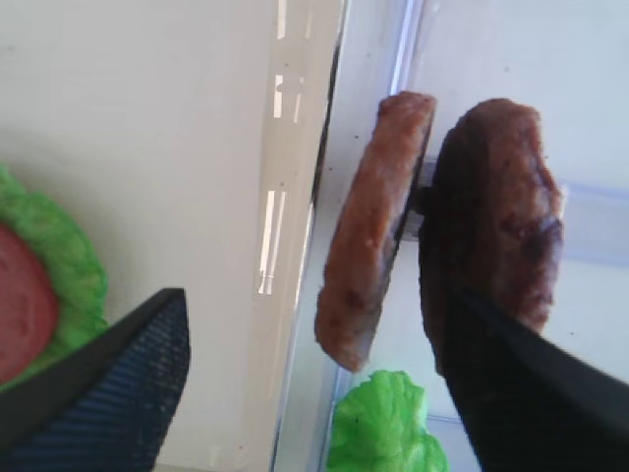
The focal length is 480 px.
fingertip plane to the red tomato slice located at x=29, y=309: 6.6 centimetres
the red tomato slice located at x=29, y=309 lateral displacement from the fingertips: Left: 11.6 centimetres
the meat patty located at x=368, y=235 lateral position vs fingertips: Right: 1.3 centimetres
Up/down to aim the gripper at the meat patty located at x=368, y=235 (camera frame): Up
the meat patty located at x=368, y=235 depth from viewpoint: 11.6 centimetres
